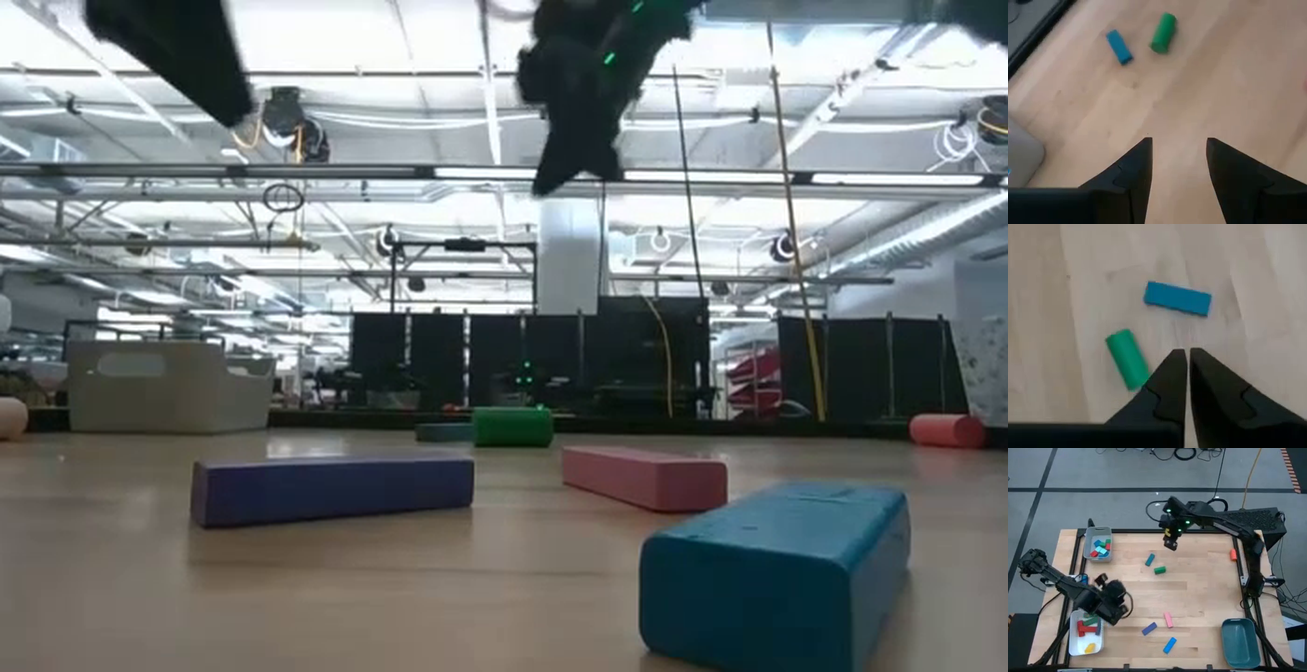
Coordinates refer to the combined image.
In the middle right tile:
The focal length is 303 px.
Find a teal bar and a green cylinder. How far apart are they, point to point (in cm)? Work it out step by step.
Teal bar: at (1177, 298), depth ≈ 32.7 cm
Green cylinder: at (1128, 358), depth ≈ 30.8 cm
Offset in the image plane ≈ 8.0 cm
Depth offset = 32.7 - 30.8 = 1.9 cm
Straight-line distance = √(offset in the image plane² + depth offset²) = √(8.0² + 1.9²) = 8.2 cm
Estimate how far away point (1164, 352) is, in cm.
33.1
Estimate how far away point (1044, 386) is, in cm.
34.1
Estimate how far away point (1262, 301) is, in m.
0.327
